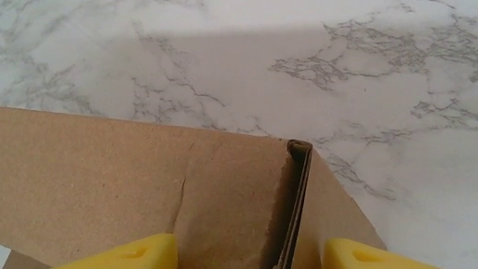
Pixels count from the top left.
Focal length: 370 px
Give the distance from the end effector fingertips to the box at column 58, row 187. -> 0.067 meters
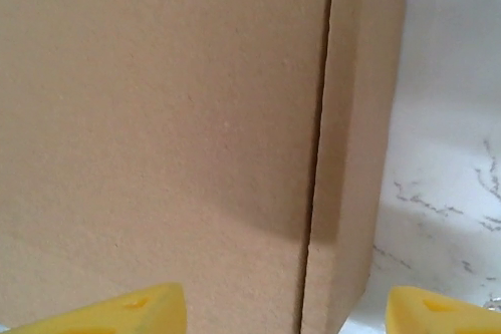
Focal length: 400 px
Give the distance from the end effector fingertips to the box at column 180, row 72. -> 0.073 meters
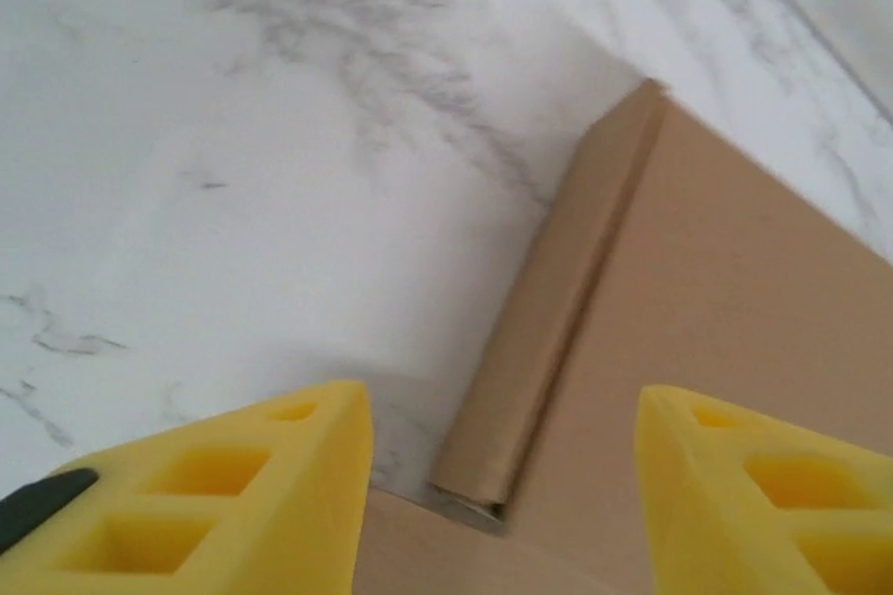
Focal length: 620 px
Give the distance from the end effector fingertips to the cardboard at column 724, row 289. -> 0.150 meters
